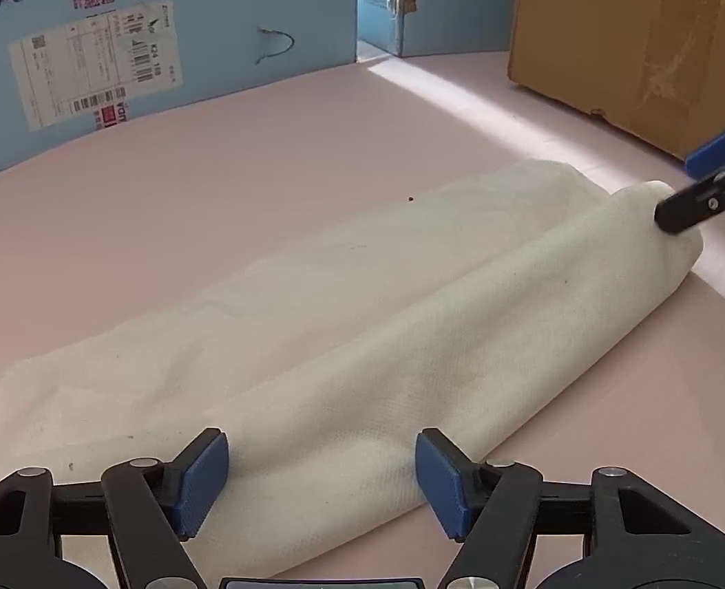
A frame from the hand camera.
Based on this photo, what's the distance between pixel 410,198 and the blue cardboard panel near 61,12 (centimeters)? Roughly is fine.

28

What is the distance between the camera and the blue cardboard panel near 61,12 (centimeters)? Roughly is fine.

28

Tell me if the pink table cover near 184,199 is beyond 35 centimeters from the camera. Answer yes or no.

no

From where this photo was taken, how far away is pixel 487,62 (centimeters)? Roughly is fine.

49

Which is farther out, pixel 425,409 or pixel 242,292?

pixel 242,292

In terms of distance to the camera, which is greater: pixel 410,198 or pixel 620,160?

pixel 620,160

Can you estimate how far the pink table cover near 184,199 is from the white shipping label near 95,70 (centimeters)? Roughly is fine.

16

